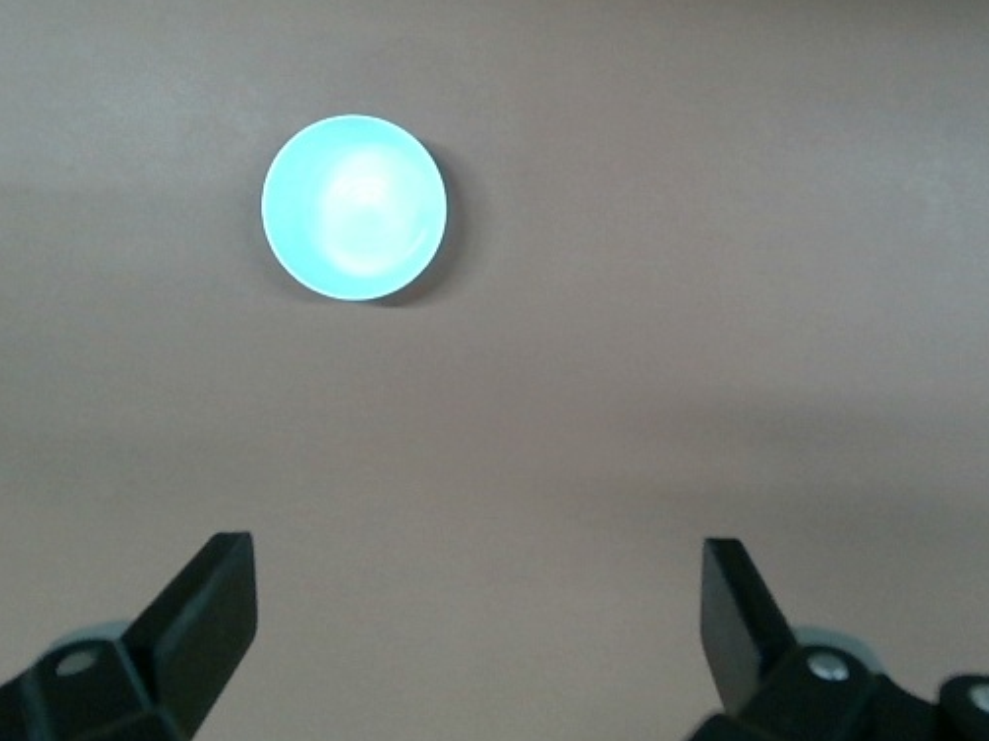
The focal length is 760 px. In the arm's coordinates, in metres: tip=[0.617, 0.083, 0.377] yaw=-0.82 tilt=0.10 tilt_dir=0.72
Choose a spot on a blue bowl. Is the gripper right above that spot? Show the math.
Blue bowl: pixel (354, 205)
Spot straight below the gripper: (514, 352)
Offset right in the picture ≈ -0.110 m
Offset up in the picture ≈ 0.105 m
Picture right, in the arm's axes = (cos(yaw), sin(yaw)) = (cos(-0.82), sin(-0.82)) = (0.682, -0.731)
Picture up, in the arm's axes = (-sin(yaw), cos(yaw)) = (0.731, 0.682)
Move = offset right * picture right + offset up * picture up = -0.110 * (0.682, -0.731) + 0.105 * (0.731, 0.682) = (0.002, 0.152) m
New position = tip + move = (0.617, 0.083) + (0.002, 0.152) = (0.619, 0.235) m
Length of the move = sqrt(0.002^2 + 0.152^2) = 0.152 m
Lined up (within 0.02 m)? 0.152 >= 0.02, so no
